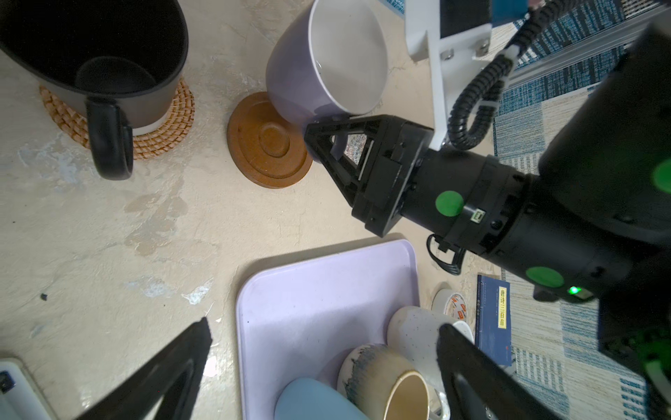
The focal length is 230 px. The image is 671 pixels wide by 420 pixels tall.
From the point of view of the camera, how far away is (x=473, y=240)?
0.463 ft

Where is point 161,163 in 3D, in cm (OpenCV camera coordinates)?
(-15.6, -3.5, 22.8)

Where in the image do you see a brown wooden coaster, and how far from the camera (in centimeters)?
(268,142), 28.3 centimeters

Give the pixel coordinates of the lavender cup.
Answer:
(327,61)

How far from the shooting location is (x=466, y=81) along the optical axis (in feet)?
0.478

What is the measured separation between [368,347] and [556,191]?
27.0 centimetres

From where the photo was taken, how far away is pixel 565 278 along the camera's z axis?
121mm

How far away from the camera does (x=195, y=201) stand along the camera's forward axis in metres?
0.241

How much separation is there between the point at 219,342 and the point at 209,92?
248mm

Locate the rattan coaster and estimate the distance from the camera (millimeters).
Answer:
(170,123), 230 millimeters

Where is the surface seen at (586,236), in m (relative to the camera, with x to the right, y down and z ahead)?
(0.130, 0.015, 0.115)

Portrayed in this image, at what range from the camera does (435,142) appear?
5.61 inches

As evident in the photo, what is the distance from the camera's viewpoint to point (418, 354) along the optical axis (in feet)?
1.028

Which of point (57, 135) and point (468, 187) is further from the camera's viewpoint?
point (57, 135)

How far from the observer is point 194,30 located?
0.253 metres

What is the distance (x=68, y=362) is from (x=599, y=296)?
0.352 metres

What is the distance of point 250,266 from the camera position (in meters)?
0.266

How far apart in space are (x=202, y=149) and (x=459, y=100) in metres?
0.234

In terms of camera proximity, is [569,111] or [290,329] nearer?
[290,329]

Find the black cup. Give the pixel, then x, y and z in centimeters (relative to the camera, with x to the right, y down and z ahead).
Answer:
(94, 54), at (-19.0, -11.6, 19.6)

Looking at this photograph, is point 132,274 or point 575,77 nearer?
point 132,274
